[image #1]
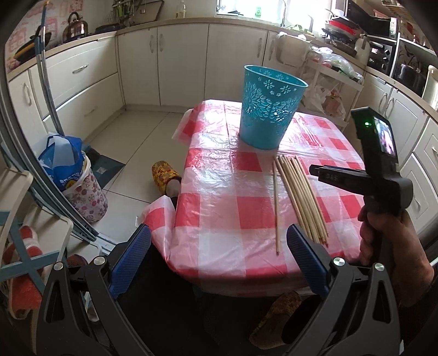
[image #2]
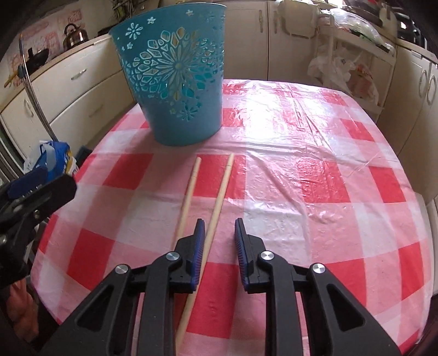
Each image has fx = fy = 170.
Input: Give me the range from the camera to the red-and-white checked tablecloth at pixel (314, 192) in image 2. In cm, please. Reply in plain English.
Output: Roughly 14.4 cm.
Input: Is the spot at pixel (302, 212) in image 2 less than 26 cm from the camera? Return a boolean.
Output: true
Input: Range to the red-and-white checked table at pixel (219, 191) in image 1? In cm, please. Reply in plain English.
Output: The depth is 26.3 cm.
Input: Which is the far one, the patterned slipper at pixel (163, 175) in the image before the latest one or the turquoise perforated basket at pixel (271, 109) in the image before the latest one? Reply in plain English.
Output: The patterned slipper, I'd say.
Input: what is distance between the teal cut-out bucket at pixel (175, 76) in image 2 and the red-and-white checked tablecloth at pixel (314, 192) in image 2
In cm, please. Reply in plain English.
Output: That's roughly 16.9 cm.
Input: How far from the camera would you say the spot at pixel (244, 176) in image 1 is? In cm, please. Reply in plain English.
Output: About 29.3 cm from the camera.
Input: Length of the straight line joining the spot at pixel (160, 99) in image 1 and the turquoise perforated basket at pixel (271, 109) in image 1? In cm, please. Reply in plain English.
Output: Around 120.8 cm, point to point.
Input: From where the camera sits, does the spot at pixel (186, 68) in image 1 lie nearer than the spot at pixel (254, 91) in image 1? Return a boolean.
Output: false
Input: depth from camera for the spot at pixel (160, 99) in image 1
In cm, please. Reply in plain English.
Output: I'd estimate 120.8 cm.
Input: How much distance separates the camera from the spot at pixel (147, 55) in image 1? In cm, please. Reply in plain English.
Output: About 92.6 cm.
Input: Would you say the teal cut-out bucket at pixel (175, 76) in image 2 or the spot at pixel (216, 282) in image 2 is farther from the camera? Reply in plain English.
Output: The teal cut-out bucket at pixel (175, 76) in image 2 is further away.
